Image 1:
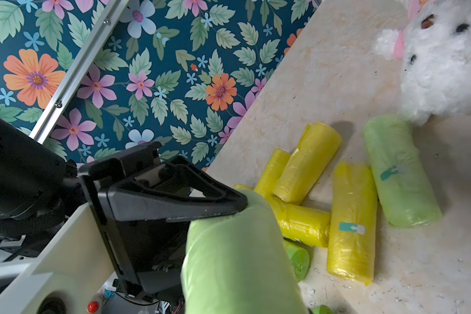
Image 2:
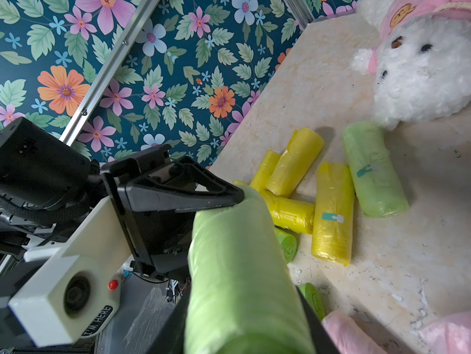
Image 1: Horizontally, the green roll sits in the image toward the right.
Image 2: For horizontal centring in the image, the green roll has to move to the left.
